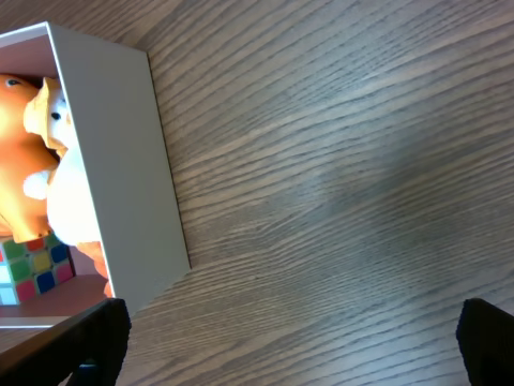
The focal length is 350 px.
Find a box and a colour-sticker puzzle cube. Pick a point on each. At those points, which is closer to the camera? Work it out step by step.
Box: at (102, 71), depth ≈ 23.1 cm
Colour-sticker puzzle cube: at (11, 271), depth ≈ 28.5 cm
Depths: 23.1 < 28.5
Answer: box
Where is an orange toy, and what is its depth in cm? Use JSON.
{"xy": [9, 154], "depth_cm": 27.1}
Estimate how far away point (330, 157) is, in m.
0.26
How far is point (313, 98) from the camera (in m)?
0.26
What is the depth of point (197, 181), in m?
0.29
